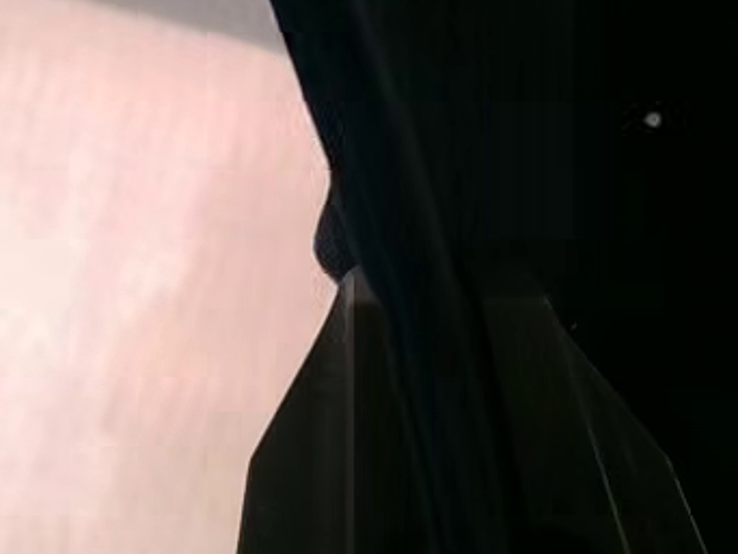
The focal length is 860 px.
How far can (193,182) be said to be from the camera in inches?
28.84

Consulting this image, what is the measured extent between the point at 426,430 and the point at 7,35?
2.516 feet

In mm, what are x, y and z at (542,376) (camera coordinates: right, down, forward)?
(15, 9, 75)

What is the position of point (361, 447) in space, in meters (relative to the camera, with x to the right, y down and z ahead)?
(-0.001, 0.014, 0.070)

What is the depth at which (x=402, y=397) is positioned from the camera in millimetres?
74

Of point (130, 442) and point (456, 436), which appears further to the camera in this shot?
point (130, 442)

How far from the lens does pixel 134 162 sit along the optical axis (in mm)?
725

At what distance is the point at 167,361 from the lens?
68.8 cm

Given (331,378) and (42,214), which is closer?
(331,378)

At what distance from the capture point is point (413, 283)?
7.7 centimetres

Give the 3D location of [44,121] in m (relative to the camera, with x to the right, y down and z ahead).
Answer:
(-0.280, -0.134, 0.717)

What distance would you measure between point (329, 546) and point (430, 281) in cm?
2.5

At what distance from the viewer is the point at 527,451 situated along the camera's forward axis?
0.070 m

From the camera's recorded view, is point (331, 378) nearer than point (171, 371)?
Yes

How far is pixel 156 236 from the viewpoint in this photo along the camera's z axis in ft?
2.340

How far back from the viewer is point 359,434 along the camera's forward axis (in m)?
0.070

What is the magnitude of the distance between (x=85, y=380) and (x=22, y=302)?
0.081 m

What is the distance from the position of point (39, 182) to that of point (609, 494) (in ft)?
2.316

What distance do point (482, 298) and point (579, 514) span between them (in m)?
0.021

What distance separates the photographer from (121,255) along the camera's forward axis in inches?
27.68
